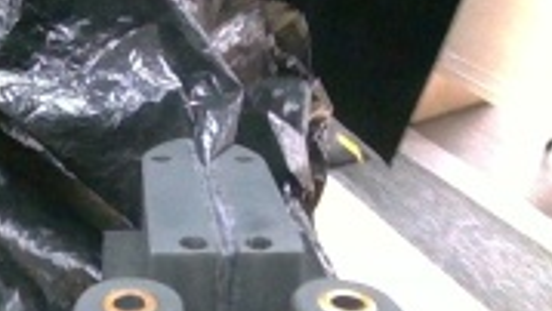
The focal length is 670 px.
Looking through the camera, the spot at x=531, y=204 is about 76.5 inches away.
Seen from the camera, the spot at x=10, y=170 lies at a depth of 4.7 inches.
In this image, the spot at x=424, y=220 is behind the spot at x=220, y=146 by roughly 66.0 inches.
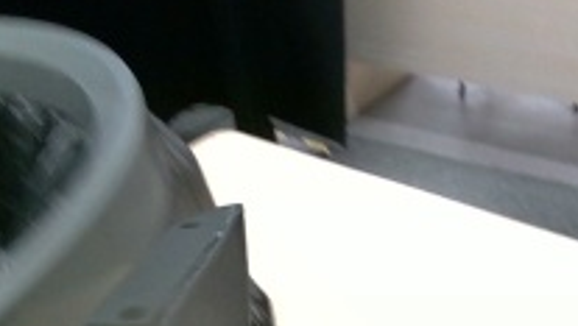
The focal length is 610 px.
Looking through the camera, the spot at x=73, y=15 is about 61.4 inches away.
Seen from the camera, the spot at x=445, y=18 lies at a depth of 68.0 inches.
